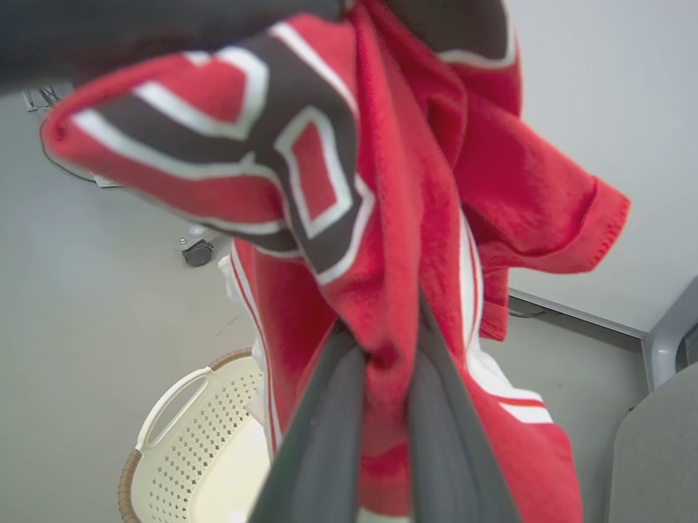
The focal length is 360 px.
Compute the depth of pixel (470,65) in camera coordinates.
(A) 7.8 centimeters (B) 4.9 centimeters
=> (A) 7.8 centimeters
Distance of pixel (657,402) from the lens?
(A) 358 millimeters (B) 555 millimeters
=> (A) 358 millimeters
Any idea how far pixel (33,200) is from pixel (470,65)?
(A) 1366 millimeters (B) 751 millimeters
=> (A) 1366 millimeters
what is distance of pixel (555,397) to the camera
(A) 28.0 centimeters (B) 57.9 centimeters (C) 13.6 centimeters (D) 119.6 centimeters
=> (B) 57.9 centimeters
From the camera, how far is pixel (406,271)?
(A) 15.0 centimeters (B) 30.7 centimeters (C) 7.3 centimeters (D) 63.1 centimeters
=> (C) 7.3 centimeters
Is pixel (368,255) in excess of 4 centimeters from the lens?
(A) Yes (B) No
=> (A) Yes
